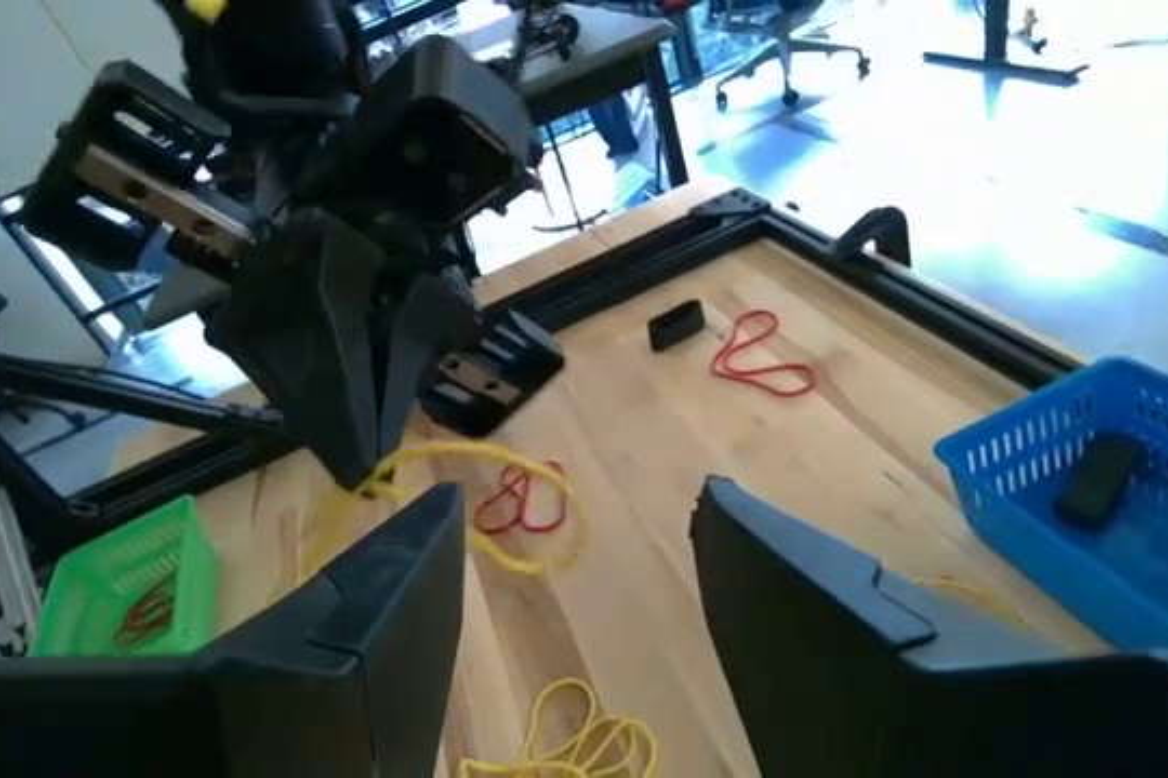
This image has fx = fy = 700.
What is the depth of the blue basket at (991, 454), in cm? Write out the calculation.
Real size ~ 11.6 cm
Edges: (1067, 377), (1067, 608)
Size in pixels = 608 - 377 = 231 px
Distance = focal length * real size / size in pixels = 700 * 11.6 / 231 = 35.2 cm
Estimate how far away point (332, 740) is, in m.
0.05
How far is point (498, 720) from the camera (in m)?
0.38
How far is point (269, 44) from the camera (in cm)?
24.5
